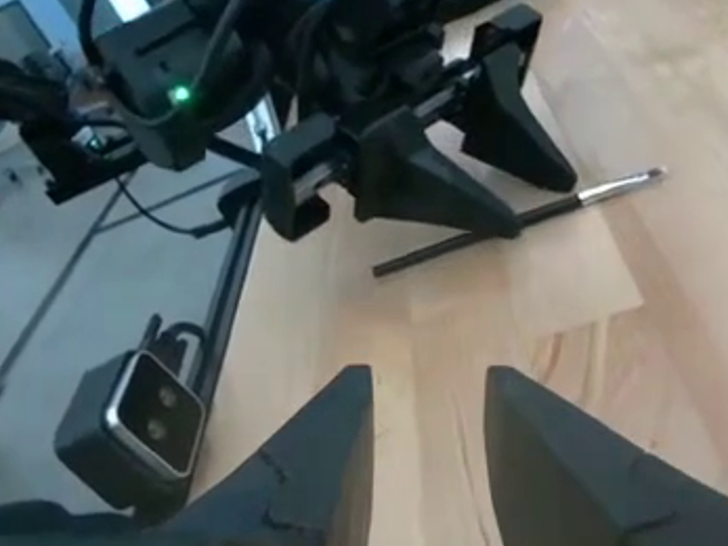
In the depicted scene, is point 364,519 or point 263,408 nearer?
point 364,519

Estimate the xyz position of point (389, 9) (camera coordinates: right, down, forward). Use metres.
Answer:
(0.011, -0.113, 0.293)

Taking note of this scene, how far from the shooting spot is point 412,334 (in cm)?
29.8

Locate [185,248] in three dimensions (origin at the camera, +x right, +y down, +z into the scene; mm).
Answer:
(-649, -87, 2483)

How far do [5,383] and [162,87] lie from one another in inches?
93.99

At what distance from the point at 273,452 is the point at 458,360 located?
20.6cm

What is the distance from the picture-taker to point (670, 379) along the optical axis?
0.728ft

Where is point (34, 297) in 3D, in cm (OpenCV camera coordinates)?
(-137.7, 10.1, 284.1)

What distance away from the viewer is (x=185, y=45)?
33.5cm

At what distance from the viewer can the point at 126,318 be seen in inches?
90.29

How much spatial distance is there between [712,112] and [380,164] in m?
0.16

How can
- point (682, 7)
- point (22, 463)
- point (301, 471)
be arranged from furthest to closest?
point (22, 463)
point (682, 7)
point (301, 471)

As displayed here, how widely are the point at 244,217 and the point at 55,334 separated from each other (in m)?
2.27

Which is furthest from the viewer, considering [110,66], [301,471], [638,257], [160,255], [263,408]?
[160,255]

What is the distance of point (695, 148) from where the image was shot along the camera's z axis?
1.012 ft

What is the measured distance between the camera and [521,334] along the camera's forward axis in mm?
268

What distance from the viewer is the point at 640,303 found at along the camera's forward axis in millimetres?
253

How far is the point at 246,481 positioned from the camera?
0.07 metres

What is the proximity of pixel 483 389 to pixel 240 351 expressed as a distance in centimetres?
14.3

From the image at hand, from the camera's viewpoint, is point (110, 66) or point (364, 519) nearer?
point (364, 519)

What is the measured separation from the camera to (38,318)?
8.766 feet

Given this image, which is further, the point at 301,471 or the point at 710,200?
the point at 710,200

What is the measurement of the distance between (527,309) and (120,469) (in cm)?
17.1
